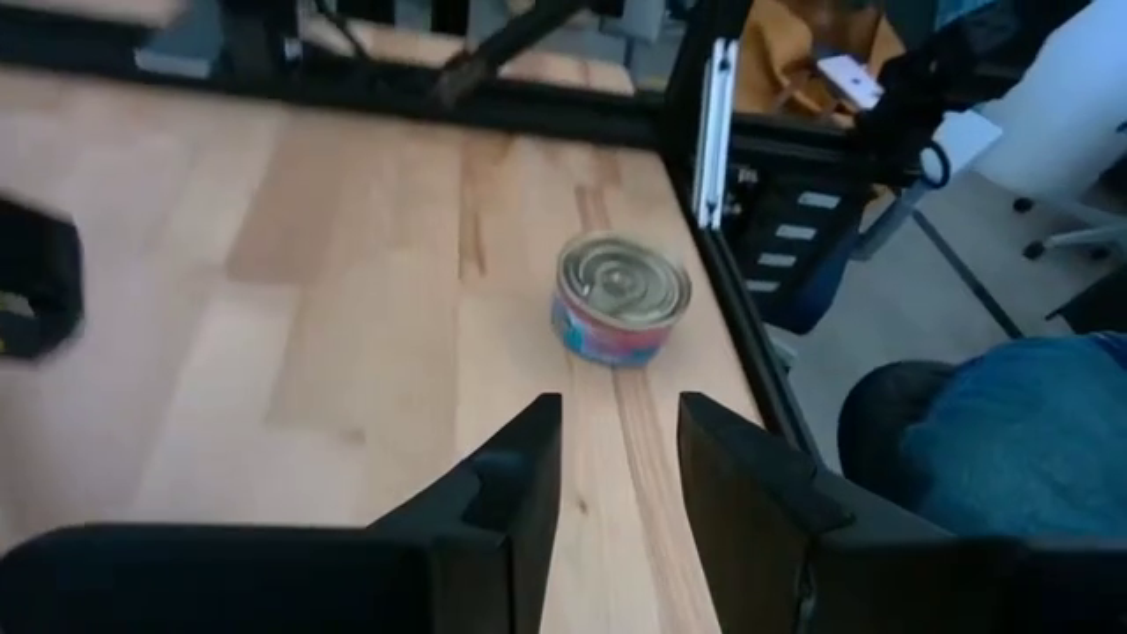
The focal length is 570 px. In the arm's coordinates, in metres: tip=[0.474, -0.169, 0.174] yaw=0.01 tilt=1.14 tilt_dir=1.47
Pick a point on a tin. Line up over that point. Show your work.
Tin: pixel (624, 289)
Going straight down, the gripper lands: below the picture
Offset right in the picture ≈ 0.053 m
Offset up in the picture ≈ 0.192 m
Picture right, in the arm's axes = (cos(yaw), sin(yaw)) = (cos(0.01), sin(0.01)) = (1.000, 0.010)
Picture up, in the arm's axes = (-sin(yaw), cos(yaw)) = (-0.010, 1.000)
Move = offset right × picture right + offset up × picture up = 0.053 × (1.000, 0.010) + 0.192 × (-0.010, 1.000) = (0.051, 0.193) m
New position = tip + move = (0.474, -0.169) + (0.051, 0.193) = (0.525, 0.024) m
Distance to move = √(0.051² + 0.193²) = 0.200 m
Lined up already (within 0.02 m)? 0.200 ≥ 0.02, so no
